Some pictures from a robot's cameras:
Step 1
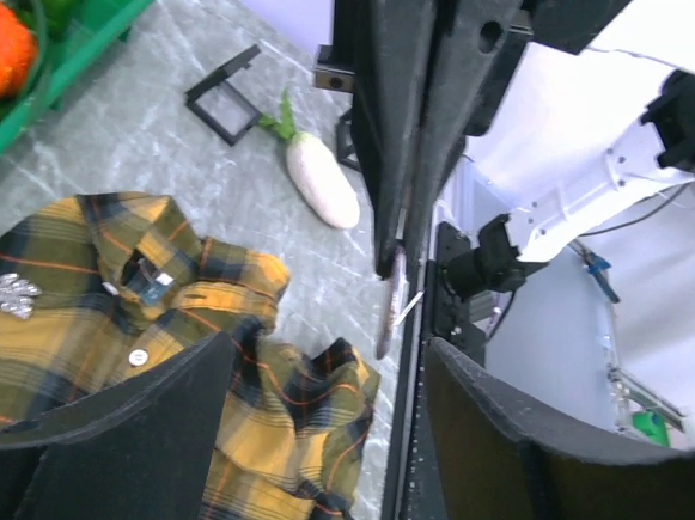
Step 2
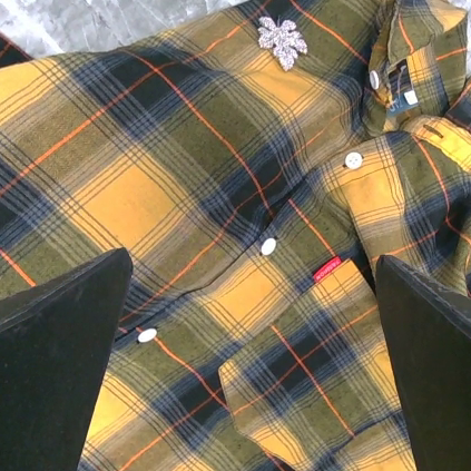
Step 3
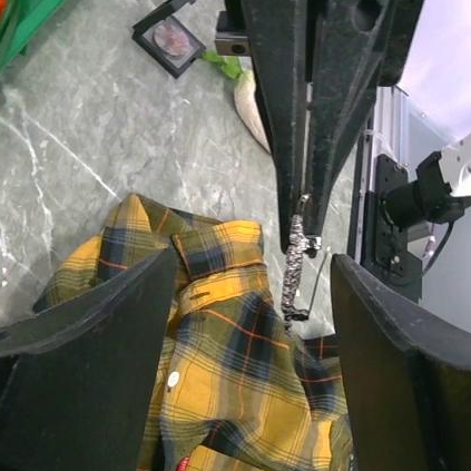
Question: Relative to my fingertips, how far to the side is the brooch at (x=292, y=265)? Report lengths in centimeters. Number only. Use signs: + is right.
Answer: 1.4

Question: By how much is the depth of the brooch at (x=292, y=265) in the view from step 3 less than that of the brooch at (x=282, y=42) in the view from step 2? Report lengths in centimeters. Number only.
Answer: 17.9

